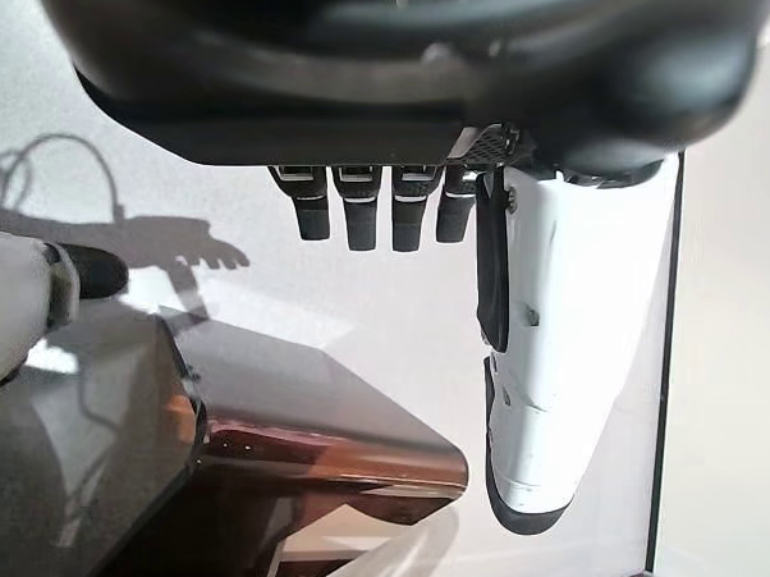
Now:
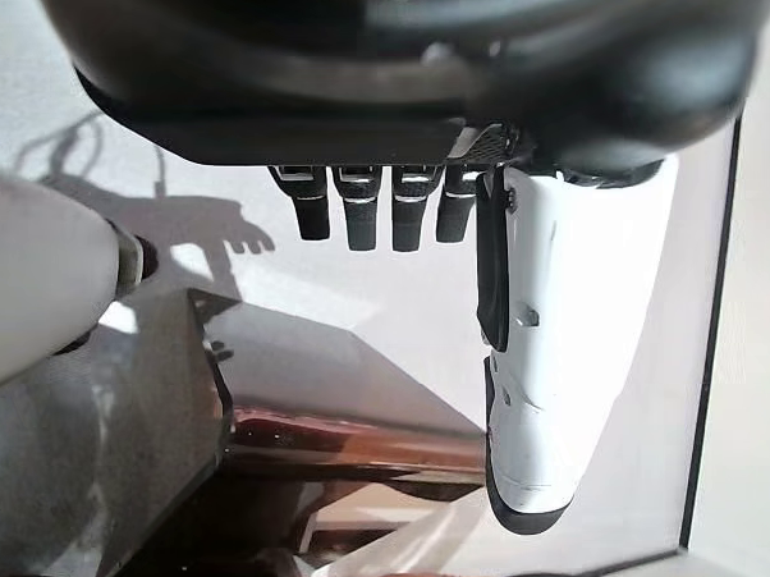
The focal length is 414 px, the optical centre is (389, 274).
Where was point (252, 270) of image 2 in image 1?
[224, 289]
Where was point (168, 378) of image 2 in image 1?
[131, 398]
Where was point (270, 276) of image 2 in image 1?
[242, 295]
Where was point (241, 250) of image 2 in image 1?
[216, 265]
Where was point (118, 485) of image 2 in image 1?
[72, 513]
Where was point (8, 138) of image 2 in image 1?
out of view
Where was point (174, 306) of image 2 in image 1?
[141, 323]
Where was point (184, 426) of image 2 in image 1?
[147, 449]
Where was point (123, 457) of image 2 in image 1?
[79, 483]
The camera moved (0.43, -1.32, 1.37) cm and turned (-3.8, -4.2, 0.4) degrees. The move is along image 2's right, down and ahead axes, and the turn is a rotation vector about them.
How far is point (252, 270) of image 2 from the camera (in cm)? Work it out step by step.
Match in image 1: (224, 289)
Lens distortion: small
Corrected for the turn = (224, 289) rotated by (3.8, 4.2, -0.4) degrees = (258, 263)
Shift in y = 263 − 270 = -7 px, too small to triangulate
Estimated depth ≈ 64.4 cm
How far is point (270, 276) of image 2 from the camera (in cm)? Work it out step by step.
Match in image 1: (242, 295)
Lens distortion: small
Corrected for the turn = (242, 295) rotated by (3.8, 4.2, -0.4) degrees = (276, 268)
Shift in y = 268 − 276 = -8 px, too small to triangulate
Estimated depth ≈ 66.0 cm
